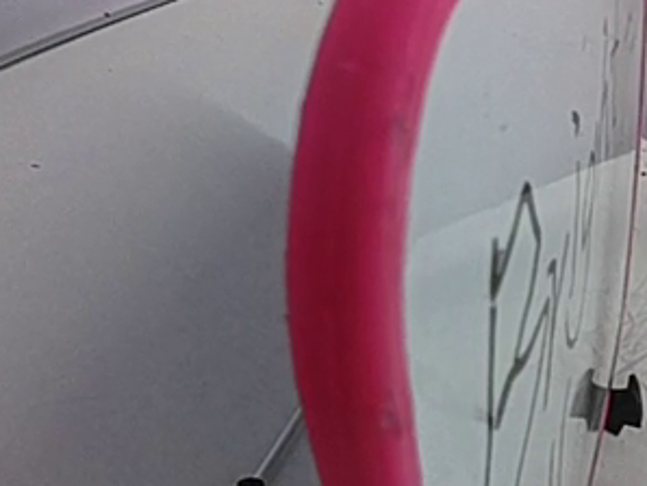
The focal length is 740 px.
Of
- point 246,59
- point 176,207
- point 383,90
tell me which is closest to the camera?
point 383,90

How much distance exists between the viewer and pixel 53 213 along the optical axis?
0.40 m

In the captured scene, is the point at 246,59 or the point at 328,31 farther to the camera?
the point at 246,59

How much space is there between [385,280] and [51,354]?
0.32m

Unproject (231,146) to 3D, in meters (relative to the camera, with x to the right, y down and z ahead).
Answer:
(-0.062, -0.064, 0.489)

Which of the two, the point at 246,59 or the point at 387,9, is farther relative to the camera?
the point at 246,59

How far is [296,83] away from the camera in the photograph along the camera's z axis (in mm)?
572

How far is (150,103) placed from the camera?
50.1 cm

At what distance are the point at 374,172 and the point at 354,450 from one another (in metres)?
0.02

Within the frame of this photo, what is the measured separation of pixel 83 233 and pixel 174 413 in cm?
12.4

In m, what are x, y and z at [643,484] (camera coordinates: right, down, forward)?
(0.175, 0.133, 0.365)

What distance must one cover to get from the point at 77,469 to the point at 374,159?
294 millimetres

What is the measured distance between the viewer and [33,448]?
298 millimetres

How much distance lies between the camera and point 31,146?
1.436 feet

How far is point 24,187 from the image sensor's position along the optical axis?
41.1 centimetres

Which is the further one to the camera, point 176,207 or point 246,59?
point 246,59

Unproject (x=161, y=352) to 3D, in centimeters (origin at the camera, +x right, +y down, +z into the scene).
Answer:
(-7.9, 5.2, 35.3)

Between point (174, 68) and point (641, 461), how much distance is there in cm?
42.1

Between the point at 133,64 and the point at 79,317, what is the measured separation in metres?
0.24

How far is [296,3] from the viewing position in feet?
2.22

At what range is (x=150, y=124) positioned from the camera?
19.09 inches

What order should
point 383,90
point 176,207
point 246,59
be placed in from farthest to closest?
point 246,59
point 176,207
point 383,90

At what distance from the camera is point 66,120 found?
466 millimetres
